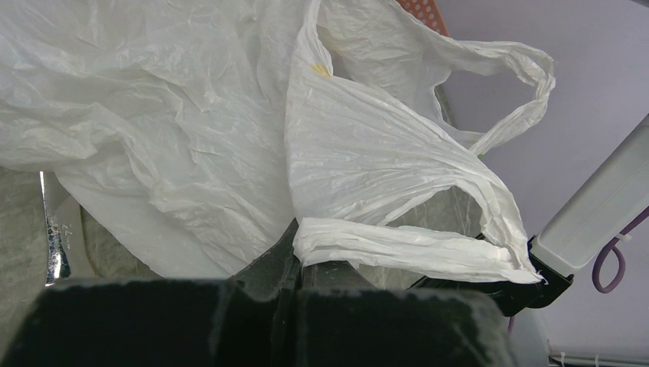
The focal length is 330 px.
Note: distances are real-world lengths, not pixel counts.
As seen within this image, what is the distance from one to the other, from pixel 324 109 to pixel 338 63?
0.186m

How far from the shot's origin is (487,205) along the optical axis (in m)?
0.120

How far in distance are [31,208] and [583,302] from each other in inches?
33.23

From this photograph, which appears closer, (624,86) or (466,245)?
(466,245)

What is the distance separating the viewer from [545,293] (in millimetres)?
401

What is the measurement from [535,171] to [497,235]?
2.146 feet

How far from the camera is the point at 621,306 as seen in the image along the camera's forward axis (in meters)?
0.600

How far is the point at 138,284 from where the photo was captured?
34 millimetres

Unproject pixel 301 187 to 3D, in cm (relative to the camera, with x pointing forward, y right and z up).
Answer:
(12.2, -0.8, -0.1)

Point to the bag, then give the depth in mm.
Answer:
[367, 153], 128 mm

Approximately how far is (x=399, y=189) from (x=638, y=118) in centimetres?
66.2

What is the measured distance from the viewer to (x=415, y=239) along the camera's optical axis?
103mm

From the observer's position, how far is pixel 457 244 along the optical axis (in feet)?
0.348

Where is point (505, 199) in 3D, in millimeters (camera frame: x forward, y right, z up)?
(123, 68, -5)

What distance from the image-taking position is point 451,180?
0.121m

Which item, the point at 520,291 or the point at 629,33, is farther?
the point at 629,33

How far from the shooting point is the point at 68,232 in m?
0.215
